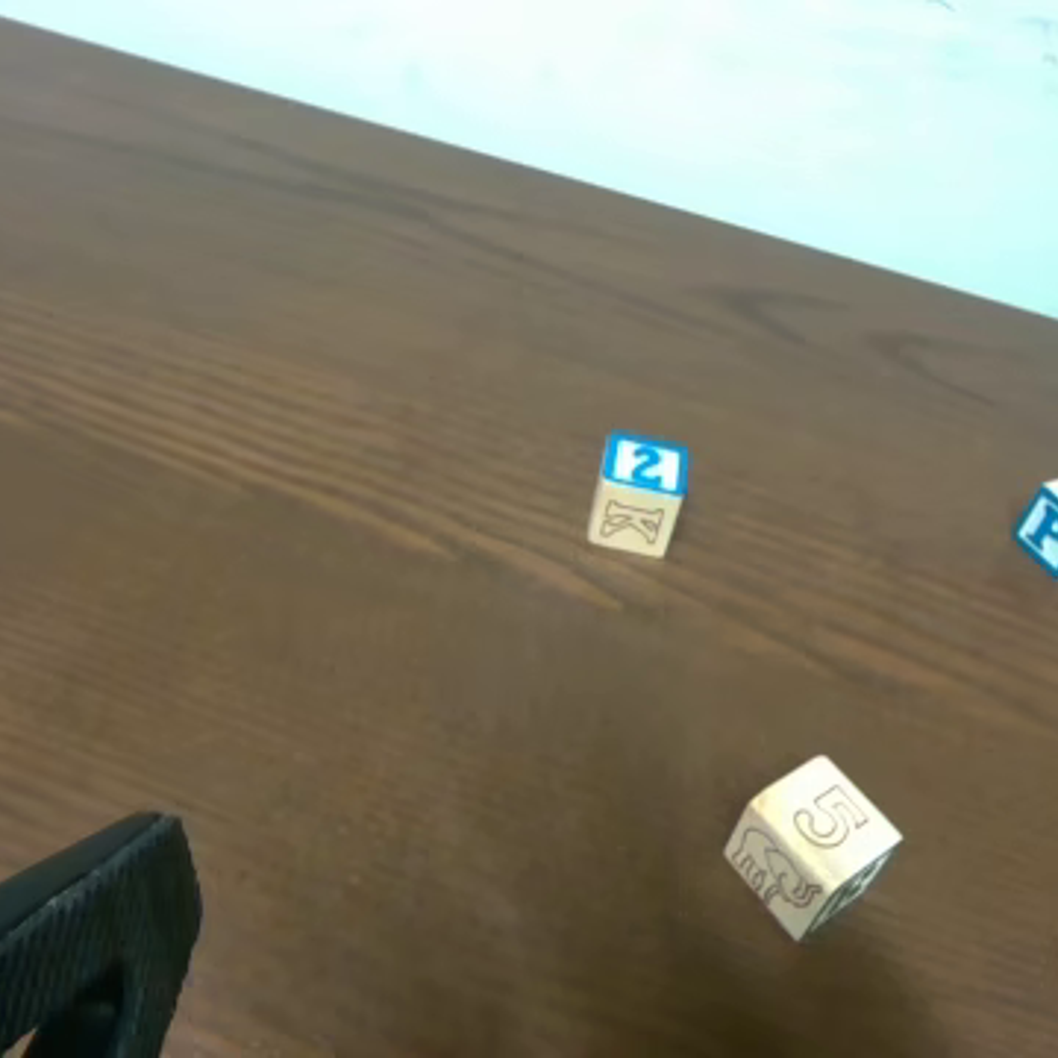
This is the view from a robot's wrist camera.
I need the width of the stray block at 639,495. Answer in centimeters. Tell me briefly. 3 cm
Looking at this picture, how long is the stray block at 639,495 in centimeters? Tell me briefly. I'd guess 4 cm.
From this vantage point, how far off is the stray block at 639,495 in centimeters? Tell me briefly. It's 33 cm away.
